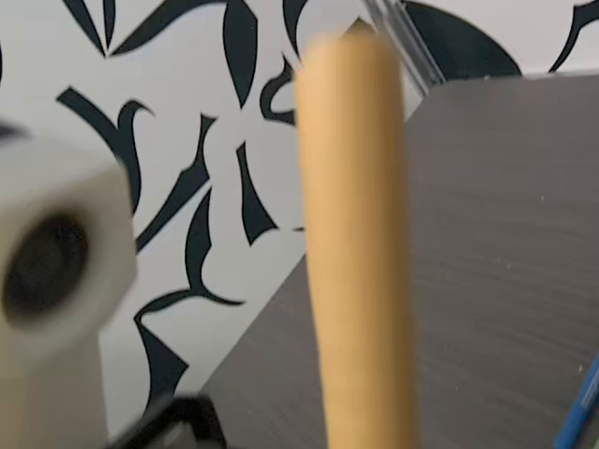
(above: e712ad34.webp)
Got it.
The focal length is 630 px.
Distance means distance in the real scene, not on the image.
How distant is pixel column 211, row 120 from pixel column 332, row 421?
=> The vector from pixel column 332, row 421 to pixel column 211, row 120 has a length of 67.7 cm.
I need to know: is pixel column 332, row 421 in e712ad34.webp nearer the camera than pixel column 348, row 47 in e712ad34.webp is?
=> No
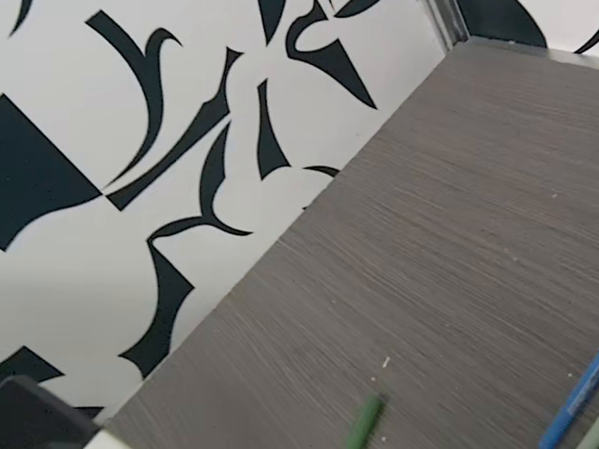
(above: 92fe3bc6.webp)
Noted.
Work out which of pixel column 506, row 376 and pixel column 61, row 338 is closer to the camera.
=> In this photo, of pixel column 506, row 376 and pixel column 61, row 338, the one closer to the camera is pixel column 506, row 376.
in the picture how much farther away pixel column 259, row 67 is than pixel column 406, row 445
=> The front-to-back separation from pixel column 406, row 445 back to pixel column 259, row 67 is 25.9 cm.
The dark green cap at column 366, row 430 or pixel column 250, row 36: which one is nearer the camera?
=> Of the dark green cap at column 366, row 430 and pixel column 250, row 36, the shallower in depth is the dark green cap at column 366, row 430.
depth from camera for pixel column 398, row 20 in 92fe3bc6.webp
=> The estimated depth of pixel column 398, row 20 in 92fe3bc6.webp from the camera is 82.3 cm.
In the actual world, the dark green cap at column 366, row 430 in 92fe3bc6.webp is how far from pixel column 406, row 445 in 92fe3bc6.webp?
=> The straight-line distance between the dark green cap at column 366, row 430 in 92fe3bc6.webp and pixel column 406, row 445 in 92fe3bc6.webp is 3.8 cm.
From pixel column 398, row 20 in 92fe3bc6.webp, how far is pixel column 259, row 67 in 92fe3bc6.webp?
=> The straight-line distance between pixel column 398, row 20 in 92fe3bc6.webp and pixel column 259, row 67 in 92fe3bc6.webp is 20.9 cm.
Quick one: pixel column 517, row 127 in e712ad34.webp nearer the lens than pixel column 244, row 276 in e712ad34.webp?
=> Yes
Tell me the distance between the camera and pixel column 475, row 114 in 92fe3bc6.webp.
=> From the lens, pixel column 475, row 114 in 92fe3bc6.webp is about 69.9 cm away.
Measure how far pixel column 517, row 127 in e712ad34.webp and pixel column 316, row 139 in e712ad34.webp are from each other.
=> The distance of pixel column 517, row 127 in e712ad34.webp from pixel column 316, row 139 in e712ad34.webp is about 61.4 cm.
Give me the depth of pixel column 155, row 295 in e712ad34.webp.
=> Pixel column 155, row 295 in e712ad34.webp is at a depth of 73.1 cm.
